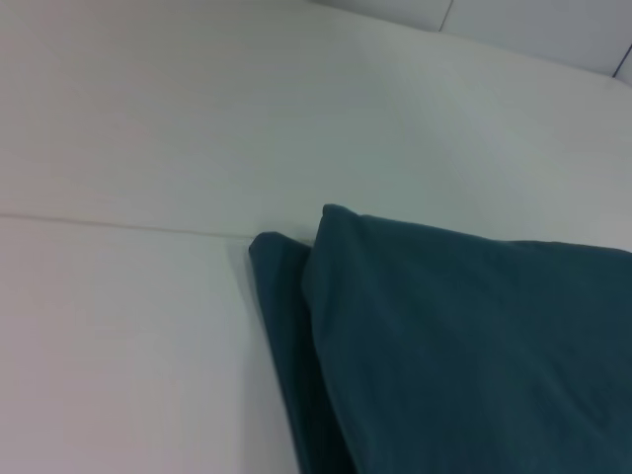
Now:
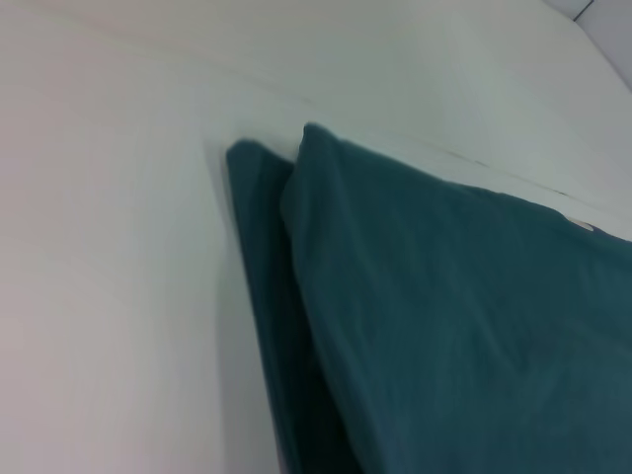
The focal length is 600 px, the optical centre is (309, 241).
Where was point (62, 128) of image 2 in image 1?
[40, 379]
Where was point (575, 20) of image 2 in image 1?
[614, 76]
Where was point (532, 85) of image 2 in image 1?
[589, 157]
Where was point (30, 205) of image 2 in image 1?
out of view
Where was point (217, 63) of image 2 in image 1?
[226, 239]
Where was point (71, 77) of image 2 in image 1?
[53, 308]
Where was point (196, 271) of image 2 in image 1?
out of view
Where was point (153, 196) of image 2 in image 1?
[156, 436]
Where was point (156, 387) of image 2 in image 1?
out of view
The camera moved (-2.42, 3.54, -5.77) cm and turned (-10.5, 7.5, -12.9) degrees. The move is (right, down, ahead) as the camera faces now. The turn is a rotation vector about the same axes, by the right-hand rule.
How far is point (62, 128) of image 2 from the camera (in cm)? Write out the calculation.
In image 1: (40, 379)
Lens distortion: small
With the camera's turn undone = (40, 379) rotated by (10.5, -7.5, 12.9) degrees = (-68, 198)
Disparity in x = -68 - 62 = -130 px
Pixels from centre = -68 - 309 = -377 px
Depth = (focal length · move right - pixels from centre · move ahead) / disparity = (600 · (-2.42) - (-377) · (-5.77)) / (-130) = (-1452 - 2175.29) / (-130) = -3627.29 / (-130) = 27.9 cm
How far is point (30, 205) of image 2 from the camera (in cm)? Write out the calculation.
In image 1: out of view, so can't triangulate
Depth by eye ≈ 24.5 cm
